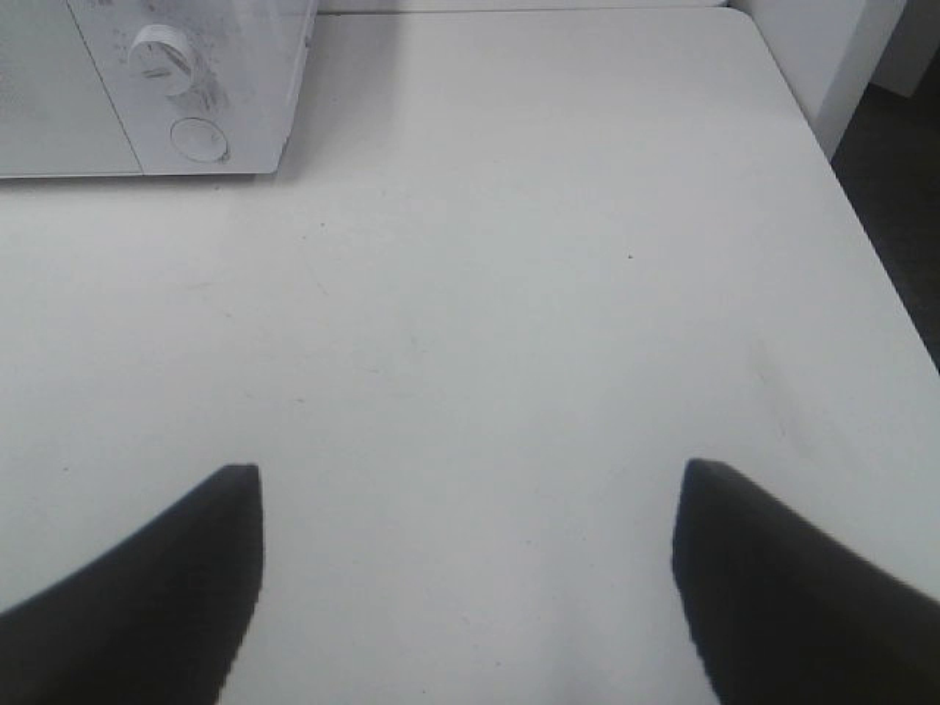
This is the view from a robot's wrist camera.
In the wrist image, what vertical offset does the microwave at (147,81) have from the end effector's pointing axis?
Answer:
Should be 5.1 cm up.
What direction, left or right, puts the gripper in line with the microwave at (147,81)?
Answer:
The microwave at (147,81)? left.
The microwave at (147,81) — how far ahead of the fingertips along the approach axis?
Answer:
Roughly 36.1 cm ahead of the tips.
